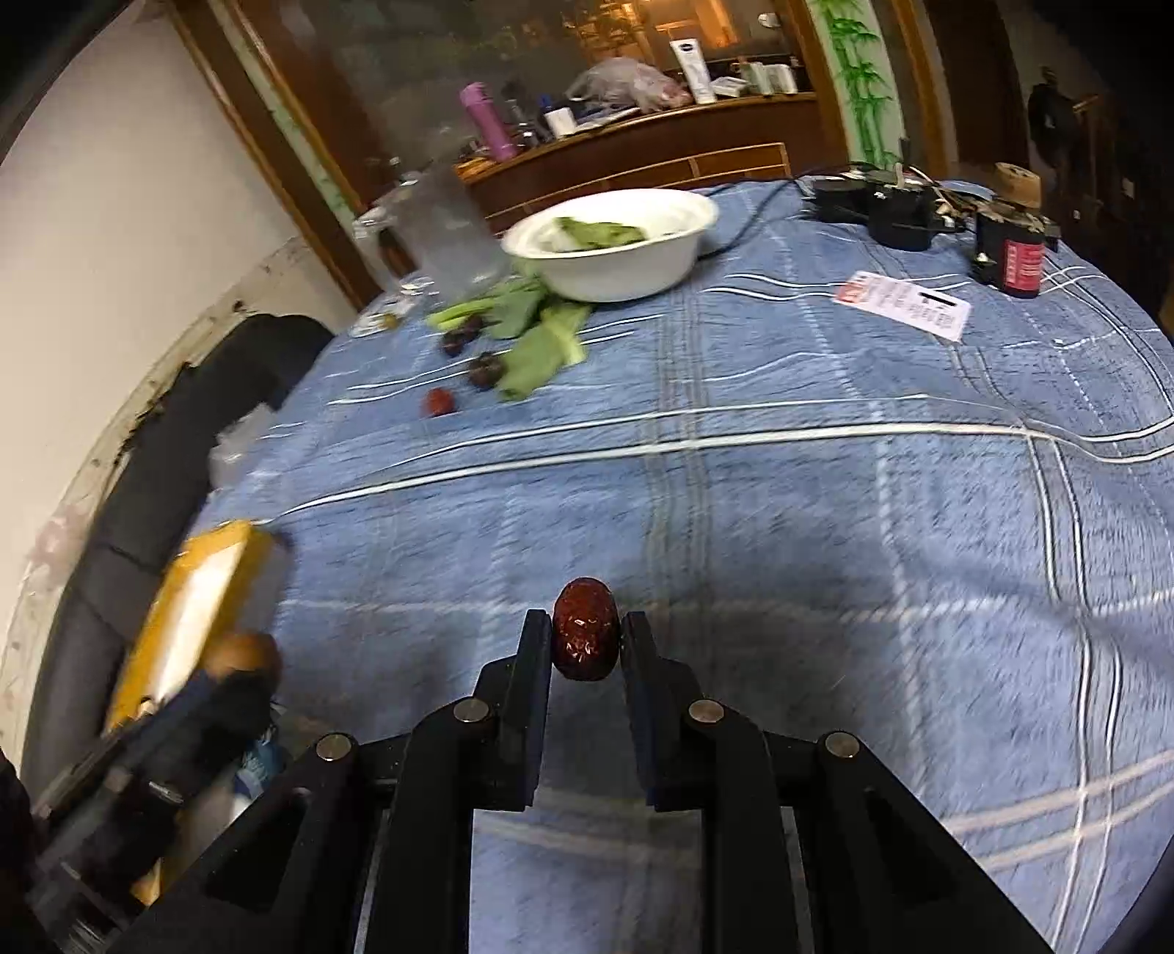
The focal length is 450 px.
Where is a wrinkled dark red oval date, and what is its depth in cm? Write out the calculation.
Pixel: (585, 626)
Endpoints: (551, 628), (620, 630)
Size in pixels = √((620 - 551)² + (630 - 628)²) = 69 px
Physical size ≈ 1.8 cm
Distance from the camera = focal length · physical size / size in pixels = 450 · 1.8 / 69 = 11.7 cm
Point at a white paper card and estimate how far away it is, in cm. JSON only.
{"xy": [902, 303], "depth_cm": 19.8}
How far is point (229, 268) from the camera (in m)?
1.013
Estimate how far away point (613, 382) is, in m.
0.234
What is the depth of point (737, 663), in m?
0.130
